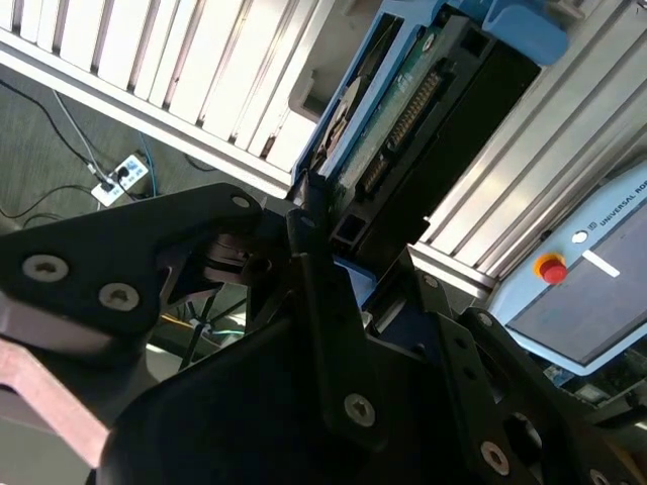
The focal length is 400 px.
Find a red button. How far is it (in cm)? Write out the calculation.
Location: (553, 272)
Edge pixels: (544, 263), (562, 281)
Apparent span = sqrt((562 - 544)**2 + (281 - 263)**2) = 25 px
Actual span ~ 3.0 cm
Depth = focal length * actual span / apparent span = 400 * 3.0 / 25 = 48.0 cm
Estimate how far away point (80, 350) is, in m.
0.063
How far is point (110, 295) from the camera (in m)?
0.067
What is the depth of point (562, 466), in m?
0.082
